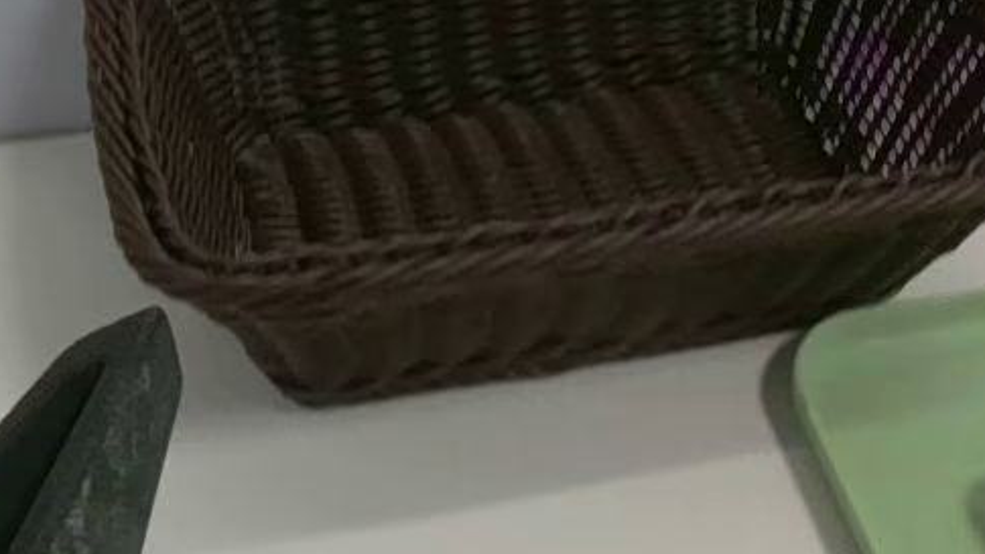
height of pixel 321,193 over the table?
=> 0.7 in
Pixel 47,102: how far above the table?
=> 0.7 in
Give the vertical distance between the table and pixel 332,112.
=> 0.8 in
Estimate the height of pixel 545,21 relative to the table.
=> 1.9 in
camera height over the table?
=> 13.8 in
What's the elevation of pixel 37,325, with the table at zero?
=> 0.0 in
